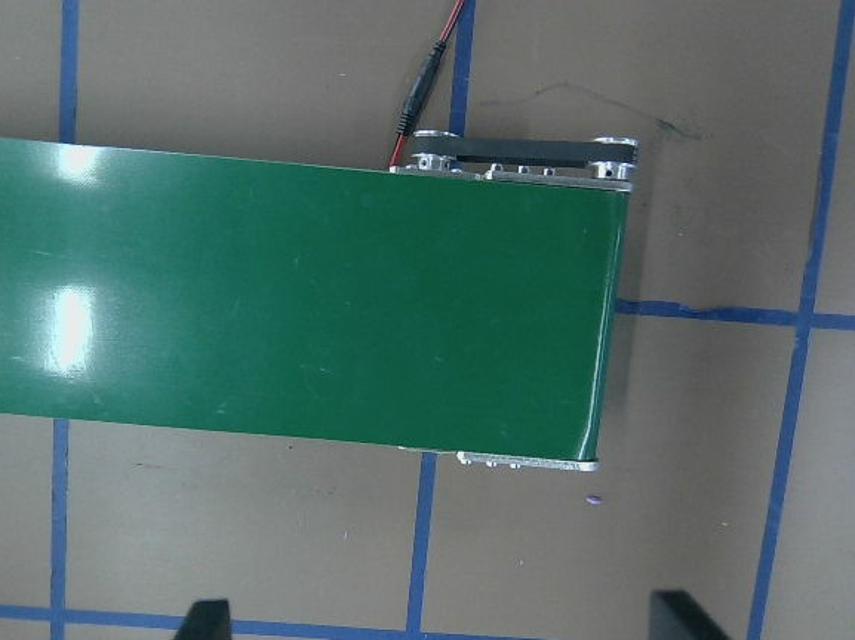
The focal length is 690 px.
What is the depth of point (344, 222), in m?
0.370
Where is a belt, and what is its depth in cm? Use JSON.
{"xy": [263, 282], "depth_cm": 37.5}
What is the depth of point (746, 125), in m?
0.430
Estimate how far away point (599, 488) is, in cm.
46.2
